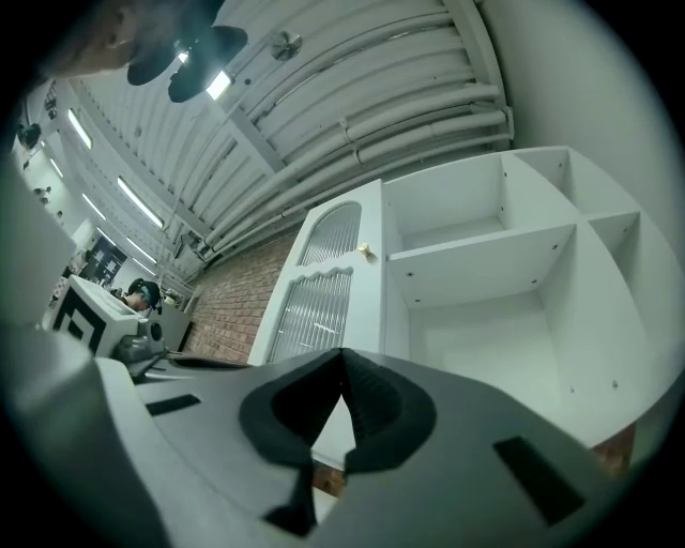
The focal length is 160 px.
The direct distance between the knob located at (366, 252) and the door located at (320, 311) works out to 14 centimeters.
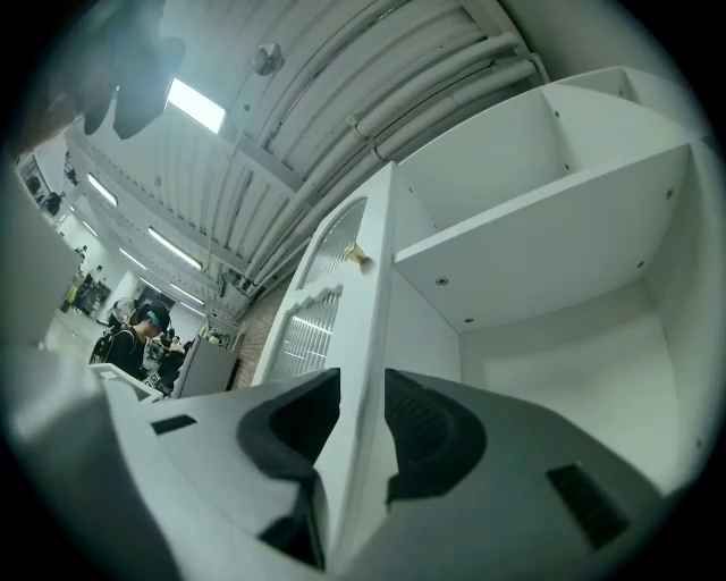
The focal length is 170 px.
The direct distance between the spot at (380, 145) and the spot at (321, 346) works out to 101 centimeters.
